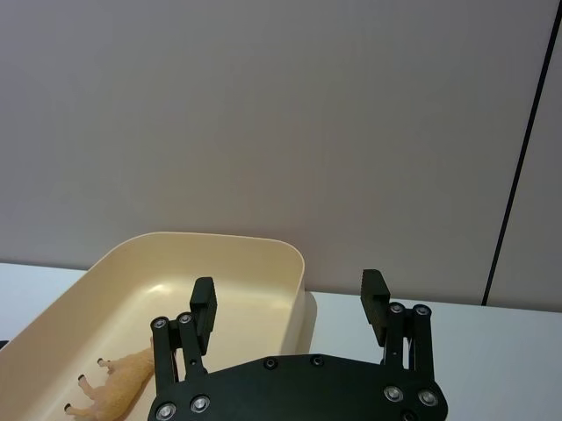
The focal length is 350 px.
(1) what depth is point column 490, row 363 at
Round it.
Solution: The depth is 34cm.
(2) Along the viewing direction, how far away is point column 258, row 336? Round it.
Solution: The depth is 39cm.
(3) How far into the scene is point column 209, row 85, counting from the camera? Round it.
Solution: It's 32cm away.
